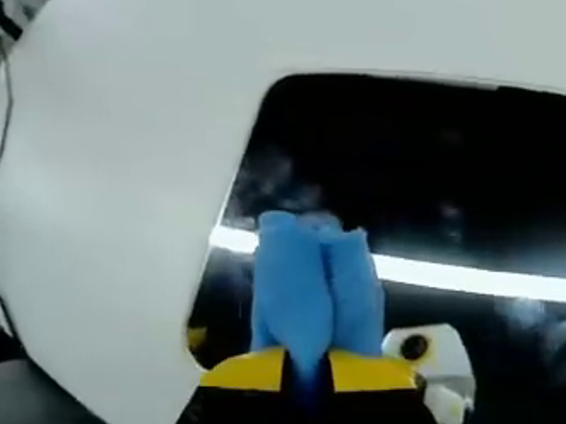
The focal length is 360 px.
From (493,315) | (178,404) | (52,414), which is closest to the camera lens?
(493,315)

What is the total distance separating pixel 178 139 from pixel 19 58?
1.609 ft

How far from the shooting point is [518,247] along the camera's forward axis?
0.388 ft

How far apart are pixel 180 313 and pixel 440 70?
178 millimetres

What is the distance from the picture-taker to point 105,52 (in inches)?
11.79

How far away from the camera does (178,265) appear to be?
0.174 metres

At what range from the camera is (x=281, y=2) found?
230 mm

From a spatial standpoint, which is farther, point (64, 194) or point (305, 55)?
point (64, 194)

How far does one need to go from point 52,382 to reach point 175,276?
0.121 meters

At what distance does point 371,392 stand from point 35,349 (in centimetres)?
22.5

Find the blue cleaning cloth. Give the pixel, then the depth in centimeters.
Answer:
(305, 284), 11.0 centimeters

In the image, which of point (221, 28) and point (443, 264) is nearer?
point (443, 264)

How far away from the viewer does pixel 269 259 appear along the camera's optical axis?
0.376 feet

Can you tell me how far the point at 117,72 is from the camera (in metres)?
0.272

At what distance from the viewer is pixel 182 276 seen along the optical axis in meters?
0.171

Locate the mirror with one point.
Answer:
[527, 199]

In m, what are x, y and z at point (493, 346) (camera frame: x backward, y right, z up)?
(-0.109, 0.076, -0.050)

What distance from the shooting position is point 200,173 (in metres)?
0.192

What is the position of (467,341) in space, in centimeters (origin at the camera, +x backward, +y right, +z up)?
(-11.4, 6.7, -4.8)
